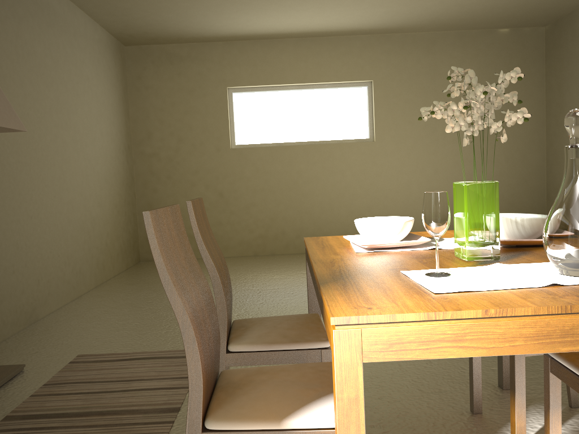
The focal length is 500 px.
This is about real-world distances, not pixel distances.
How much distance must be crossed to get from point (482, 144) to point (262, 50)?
3338mm

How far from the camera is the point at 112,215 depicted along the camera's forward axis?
605 centimetres

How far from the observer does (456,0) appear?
567 cm

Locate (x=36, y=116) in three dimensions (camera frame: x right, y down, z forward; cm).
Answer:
(-217, -86, 430)

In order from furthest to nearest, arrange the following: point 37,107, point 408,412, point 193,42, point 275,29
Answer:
point 193,42
point 275,29
point 37,107
point 408,412

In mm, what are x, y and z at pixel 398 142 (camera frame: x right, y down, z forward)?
(1525, -1041, 7023)

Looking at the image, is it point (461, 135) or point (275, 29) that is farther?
point (461, 135)

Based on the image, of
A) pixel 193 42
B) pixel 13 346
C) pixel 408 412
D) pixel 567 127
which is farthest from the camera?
pixel 193 42

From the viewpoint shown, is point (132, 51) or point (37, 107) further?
point (132, 51)

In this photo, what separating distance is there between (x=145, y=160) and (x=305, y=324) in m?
5.51

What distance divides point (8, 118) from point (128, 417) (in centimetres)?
179

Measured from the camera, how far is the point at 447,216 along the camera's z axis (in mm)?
1350

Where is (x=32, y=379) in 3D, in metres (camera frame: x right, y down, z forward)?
(-1.48, 0.93, 2.88)

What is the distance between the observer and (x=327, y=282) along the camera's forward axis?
138 centimetres

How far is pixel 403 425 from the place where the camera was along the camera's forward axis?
215 cm

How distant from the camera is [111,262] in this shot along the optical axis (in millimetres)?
5933

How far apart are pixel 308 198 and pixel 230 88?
189 cm

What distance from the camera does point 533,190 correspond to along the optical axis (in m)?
7.09

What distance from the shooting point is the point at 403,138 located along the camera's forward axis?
7.02 meters

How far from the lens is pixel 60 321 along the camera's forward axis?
4.12 meters

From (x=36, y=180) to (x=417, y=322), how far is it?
13.2ft

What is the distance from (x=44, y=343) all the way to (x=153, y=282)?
202 centimetres

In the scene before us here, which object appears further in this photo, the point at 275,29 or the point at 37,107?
the point at 275,29
